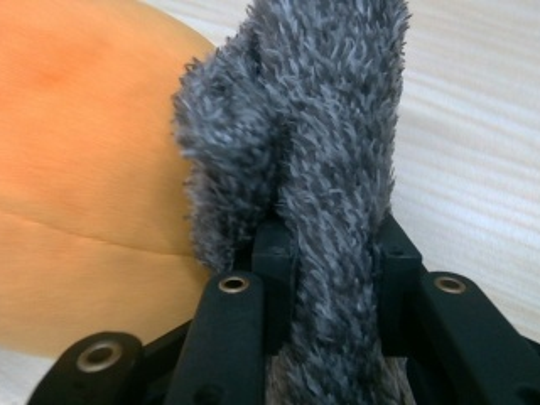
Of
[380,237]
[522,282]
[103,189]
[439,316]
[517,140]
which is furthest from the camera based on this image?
[517,140]

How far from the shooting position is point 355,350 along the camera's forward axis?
0.246 feet

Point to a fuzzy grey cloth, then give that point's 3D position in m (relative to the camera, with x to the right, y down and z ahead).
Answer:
[314, 127], at (0.010, -0.016, 0.080)

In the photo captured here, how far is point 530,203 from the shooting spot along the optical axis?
0.17 metres

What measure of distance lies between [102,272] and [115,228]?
0.02 m

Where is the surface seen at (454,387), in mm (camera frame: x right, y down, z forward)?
(27, 27, 51)

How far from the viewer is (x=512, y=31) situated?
0.699ft

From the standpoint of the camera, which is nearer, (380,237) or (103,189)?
(380,237)

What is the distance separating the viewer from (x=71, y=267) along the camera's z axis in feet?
0.45

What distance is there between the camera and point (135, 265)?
0.13 metres

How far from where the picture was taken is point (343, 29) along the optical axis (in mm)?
79

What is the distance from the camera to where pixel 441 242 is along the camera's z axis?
0.549 ft

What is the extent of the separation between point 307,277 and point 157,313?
0.08 meters

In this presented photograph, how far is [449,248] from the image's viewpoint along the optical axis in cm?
16.6

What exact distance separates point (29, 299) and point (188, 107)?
10.2 cm

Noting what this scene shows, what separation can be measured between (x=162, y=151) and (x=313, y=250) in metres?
0.08

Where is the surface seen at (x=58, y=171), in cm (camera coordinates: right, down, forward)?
(-7.5, -1.1, 13.4)

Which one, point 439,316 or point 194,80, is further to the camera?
point 194,80
